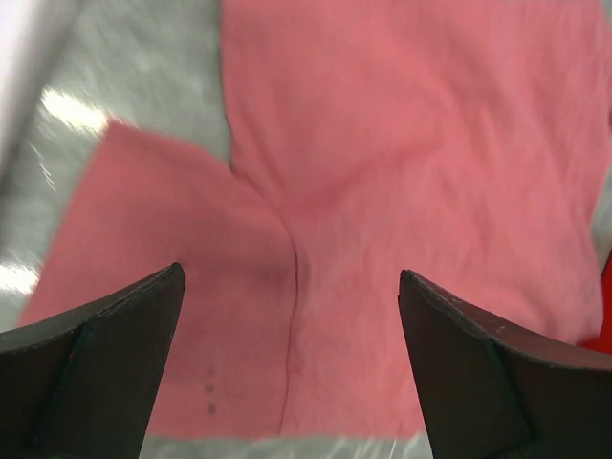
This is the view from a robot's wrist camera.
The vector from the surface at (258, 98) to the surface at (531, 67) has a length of 29.4 cm.
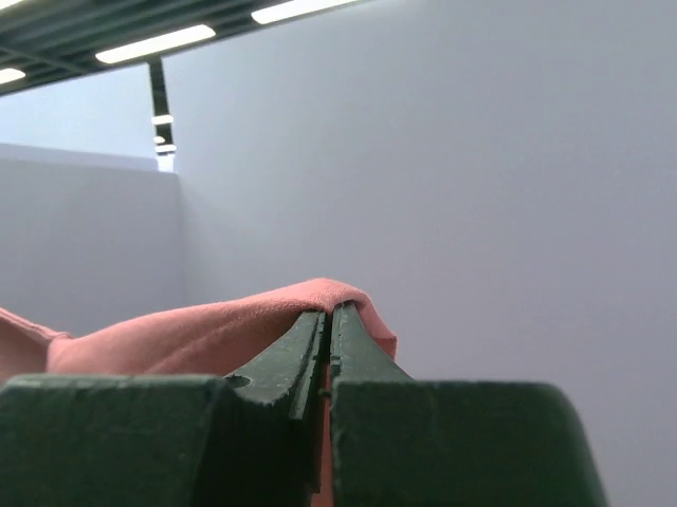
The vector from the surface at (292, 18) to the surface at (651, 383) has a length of 100.0 cm.
